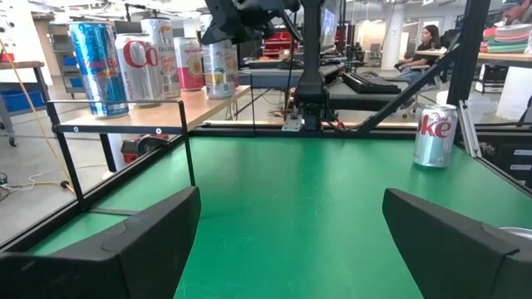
To reach the tall can at (91,33), the hand has to go left.
From the viewpoint of this photo, the tall can at (91,33) is 36.4 cm away.
In the gripper frame, the tall can at (91,33)'s up/down displacement from the approach line is 8.4 cm up.
